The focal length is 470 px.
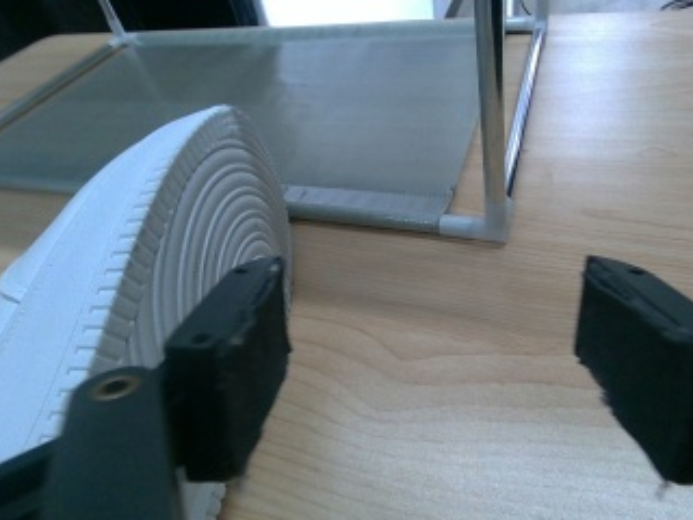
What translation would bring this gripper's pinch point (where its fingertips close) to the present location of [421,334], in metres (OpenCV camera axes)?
(0.015, 0.028, 0.104)

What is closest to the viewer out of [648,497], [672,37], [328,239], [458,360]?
[648,497]

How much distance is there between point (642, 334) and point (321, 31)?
0.477 m

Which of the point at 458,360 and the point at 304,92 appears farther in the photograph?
the point at 304,92

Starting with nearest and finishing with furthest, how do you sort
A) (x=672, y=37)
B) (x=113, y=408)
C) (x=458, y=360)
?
(x=113, y=408) < (x=458, y=360) < (x=672, y=37)

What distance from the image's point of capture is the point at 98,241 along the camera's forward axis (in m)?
0.138

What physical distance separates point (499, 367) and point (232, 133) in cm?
14.7

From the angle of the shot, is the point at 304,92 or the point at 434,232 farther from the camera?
the point at 304,92

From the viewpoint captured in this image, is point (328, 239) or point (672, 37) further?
point (672, 37)

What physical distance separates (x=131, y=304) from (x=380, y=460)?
0.108m

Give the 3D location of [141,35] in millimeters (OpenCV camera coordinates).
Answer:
(-238, -263, 573)

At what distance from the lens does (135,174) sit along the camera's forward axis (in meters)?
0.154

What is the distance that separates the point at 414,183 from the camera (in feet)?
0.939

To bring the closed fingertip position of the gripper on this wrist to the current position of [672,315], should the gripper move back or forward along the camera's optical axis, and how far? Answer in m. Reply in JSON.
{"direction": "back", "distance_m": 0.042}

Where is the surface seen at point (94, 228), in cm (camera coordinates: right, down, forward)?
(-7.2, -0.9, 14.2)

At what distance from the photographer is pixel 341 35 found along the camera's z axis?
461mm

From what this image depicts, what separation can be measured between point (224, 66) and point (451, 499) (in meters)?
0.434

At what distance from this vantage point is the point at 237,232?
18.7 cm

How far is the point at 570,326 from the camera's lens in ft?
0.656

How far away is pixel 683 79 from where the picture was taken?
0.304m

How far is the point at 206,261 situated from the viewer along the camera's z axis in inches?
6.55

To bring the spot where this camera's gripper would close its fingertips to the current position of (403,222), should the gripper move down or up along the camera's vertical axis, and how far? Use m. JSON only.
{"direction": "up", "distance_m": 0.027}

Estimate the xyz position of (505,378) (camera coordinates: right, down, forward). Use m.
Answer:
(0.066, 0.049, 0.191)

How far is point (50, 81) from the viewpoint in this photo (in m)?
0.519

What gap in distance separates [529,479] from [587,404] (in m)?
0.039

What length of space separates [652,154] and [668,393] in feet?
0.818

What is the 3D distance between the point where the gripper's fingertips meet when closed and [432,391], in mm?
99
